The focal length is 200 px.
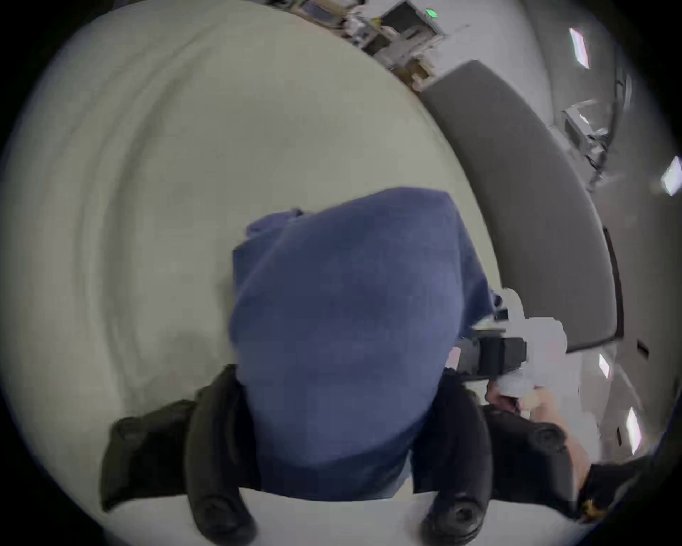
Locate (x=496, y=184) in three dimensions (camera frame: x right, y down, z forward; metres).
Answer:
(0.620, -0.360, 0.601)

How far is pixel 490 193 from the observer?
62.8cm

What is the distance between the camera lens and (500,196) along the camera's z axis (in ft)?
1.948

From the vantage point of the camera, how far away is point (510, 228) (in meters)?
0.574

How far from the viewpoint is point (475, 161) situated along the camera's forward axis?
65.6 cm

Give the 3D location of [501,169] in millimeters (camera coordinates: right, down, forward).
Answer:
(646, -423, 573)

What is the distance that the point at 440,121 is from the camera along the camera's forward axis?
0.754m

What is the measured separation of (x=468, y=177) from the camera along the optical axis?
69.3 centimetres

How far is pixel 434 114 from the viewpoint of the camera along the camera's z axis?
0.775 meters

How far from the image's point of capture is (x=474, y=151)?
654 mm

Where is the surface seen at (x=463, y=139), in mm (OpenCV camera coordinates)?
(561, -617, 683)

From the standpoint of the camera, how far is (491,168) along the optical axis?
60.8cm
